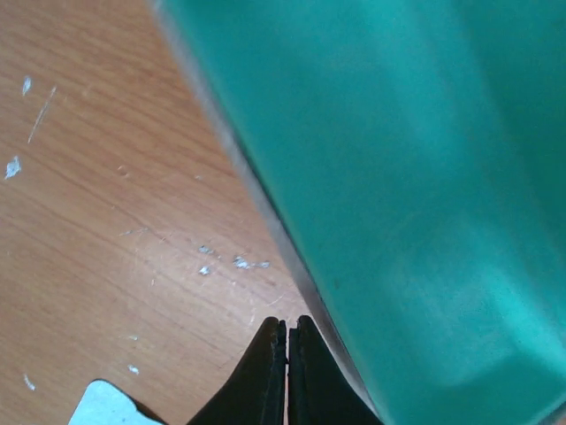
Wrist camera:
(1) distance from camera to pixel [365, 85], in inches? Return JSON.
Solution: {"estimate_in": 4.1}
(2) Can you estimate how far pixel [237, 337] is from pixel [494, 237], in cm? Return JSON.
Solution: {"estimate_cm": 10.6}
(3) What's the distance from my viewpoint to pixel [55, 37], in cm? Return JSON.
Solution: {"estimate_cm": 13.3}
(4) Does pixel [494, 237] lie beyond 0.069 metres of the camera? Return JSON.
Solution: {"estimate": true}
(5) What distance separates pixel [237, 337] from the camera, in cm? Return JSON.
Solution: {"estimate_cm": 14.9}
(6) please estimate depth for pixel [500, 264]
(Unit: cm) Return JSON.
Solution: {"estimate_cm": 11.2}
